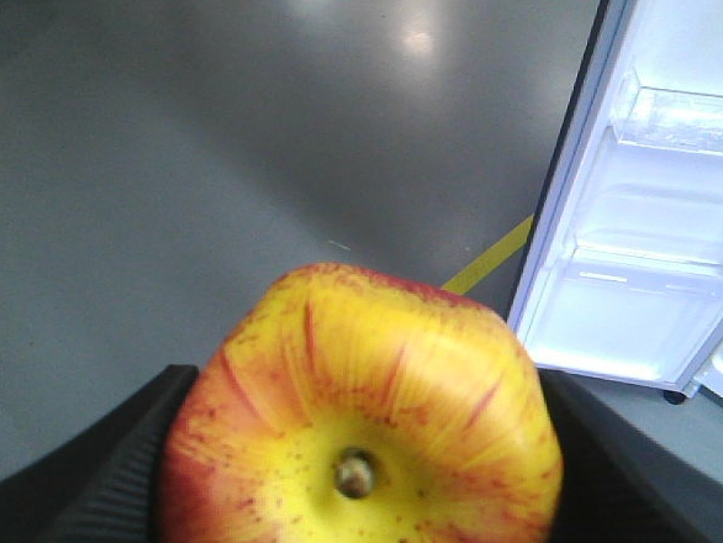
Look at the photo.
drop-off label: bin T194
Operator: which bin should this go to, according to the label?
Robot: bin T194
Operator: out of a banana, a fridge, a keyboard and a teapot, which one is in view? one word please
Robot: fridge
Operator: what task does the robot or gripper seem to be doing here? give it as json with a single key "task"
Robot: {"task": "holding a piece of fruit and carrying it near an open fridge"}
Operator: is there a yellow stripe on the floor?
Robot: yes, there's a yellow stripe on the floor.
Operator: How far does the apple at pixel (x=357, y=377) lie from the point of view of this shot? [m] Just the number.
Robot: 0.10
